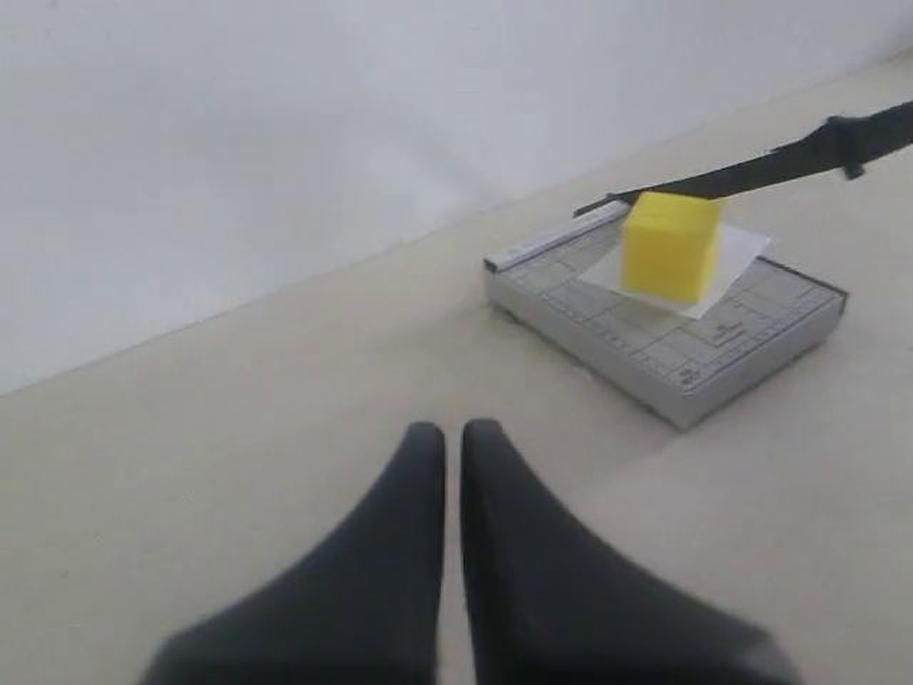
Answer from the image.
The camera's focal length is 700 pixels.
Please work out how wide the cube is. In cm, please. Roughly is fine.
7 cm
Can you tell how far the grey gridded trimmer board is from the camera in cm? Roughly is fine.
50 cm
